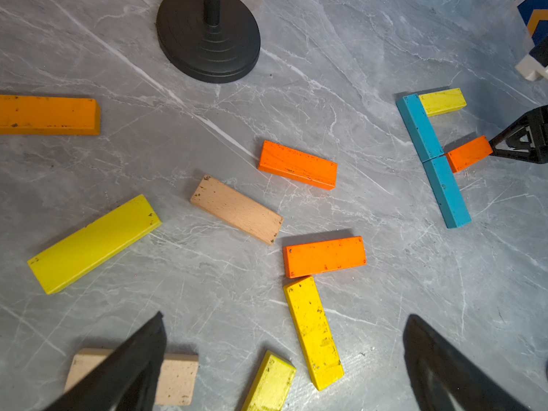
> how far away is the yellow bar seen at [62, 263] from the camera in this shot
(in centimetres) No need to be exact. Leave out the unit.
19
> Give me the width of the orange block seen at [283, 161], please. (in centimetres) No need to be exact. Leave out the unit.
3
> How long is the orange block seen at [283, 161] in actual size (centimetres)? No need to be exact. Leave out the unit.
9
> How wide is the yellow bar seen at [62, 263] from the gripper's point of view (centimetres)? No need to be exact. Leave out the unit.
3
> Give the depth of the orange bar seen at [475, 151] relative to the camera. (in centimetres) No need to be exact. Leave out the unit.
36
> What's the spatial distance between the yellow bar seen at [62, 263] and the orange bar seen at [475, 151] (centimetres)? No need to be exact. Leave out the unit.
49
